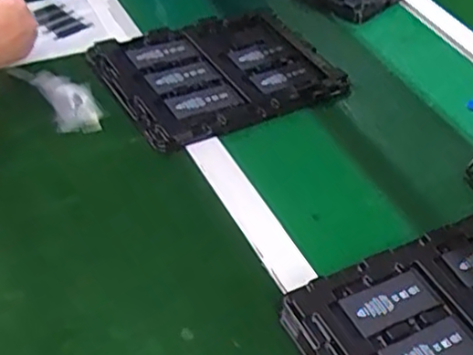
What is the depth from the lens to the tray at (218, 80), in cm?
82.6
